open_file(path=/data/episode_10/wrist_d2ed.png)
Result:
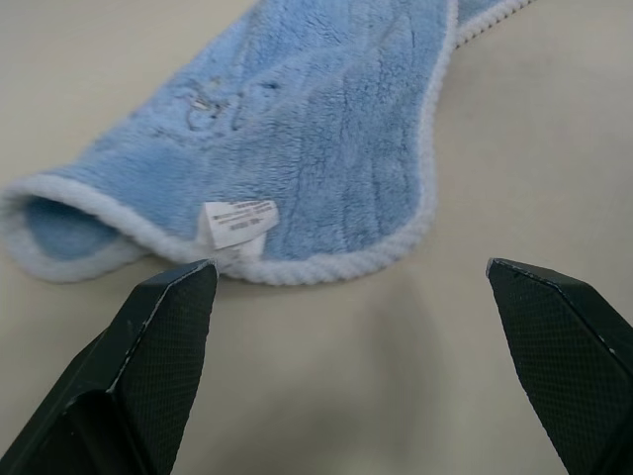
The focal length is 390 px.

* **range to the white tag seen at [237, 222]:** 136 millimetres
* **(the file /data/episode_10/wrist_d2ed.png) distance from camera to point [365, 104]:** 172 millimetres
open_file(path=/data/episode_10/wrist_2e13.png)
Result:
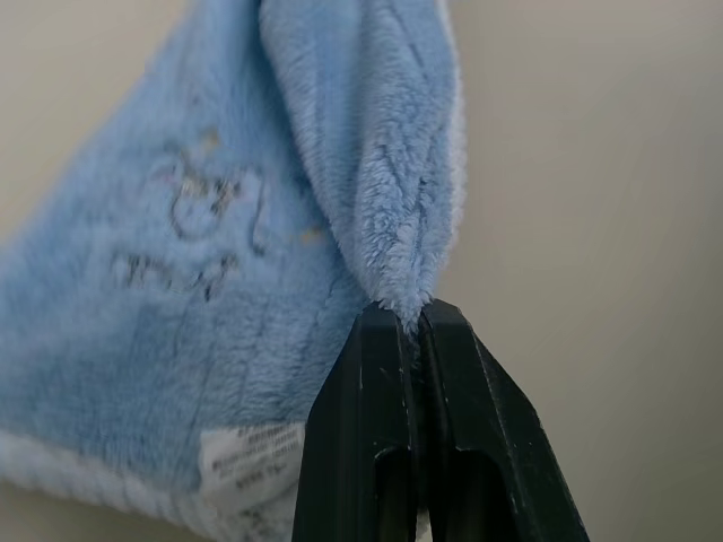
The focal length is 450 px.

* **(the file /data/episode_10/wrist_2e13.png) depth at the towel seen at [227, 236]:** 114 millimetres
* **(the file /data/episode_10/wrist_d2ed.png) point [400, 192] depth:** 148 millimetres
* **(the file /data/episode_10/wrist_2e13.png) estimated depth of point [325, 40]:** 118 millimetres
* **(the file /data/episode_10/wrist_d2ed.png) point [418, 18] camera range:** 204 millimetres
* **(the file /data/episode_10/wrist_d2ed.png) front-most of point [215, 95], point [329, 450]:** point [329, 450]
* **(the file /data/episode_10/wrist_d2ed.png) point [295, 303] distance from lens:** 132 millimetres
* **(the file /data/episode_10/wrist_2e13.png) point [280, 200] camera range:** 119 millimetres
